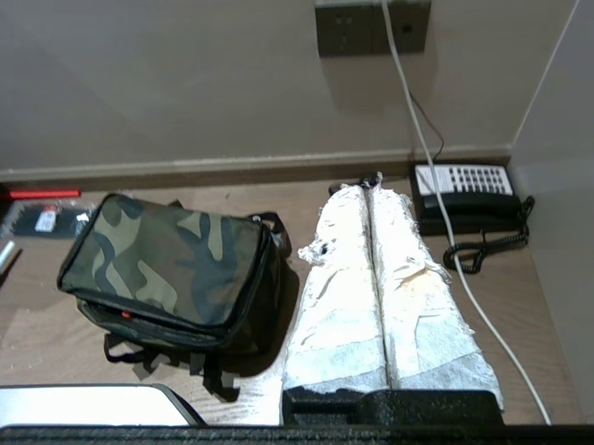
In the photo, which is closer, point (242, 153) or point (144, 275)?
point (144, 275)

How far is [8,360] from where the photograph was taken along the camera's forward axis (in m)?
0.80

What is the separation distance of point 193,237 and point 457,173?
0.56 metres

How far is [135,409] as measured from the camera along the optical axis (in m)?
0.47

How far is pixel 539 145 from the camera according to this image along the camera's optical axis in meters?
0.72

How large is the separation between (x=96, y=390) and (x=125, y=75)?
0.53m

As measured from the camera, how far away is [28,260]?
93.1cm

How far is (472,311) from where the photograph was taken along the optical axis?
2.380 ft

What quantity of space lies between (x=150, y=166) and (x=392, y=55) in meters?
0.58

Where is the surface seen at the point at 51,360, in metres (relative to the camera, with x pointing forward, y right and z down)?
(0.791, -0.456, 0.260)

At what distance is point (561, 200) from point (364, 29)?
44.1 centimetres

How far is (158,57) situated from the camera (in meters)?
0.71

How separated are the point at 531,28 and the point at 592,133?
0.20 m

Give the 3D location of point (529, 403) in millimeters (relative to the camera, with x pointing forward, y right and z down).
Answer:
(628, 387, 301)

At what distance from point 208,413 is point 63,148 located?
63.1 cm

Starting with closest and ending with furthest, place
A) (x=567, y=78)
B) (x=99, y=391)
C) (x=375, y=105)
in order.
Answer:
(x=99, y=391) < (x=567, y=78) < (x=375, y=105)

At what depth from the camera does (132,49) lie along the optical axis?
696 mm

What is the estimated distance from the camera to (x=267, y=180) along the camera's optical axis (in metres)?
0.95

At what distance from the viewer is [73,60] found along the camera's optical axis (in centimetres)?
72.2

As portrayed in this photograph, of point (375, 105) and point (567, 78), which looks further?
point (375, 105)

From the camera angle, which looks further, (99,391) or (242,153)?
(242,153)

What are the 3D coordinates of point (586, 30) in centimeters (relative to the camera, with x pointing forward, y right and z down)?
(55.9, 43.2, -28.7)

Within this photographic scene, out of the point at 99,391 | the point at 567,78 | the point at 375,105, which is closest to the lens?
the point at 99,391
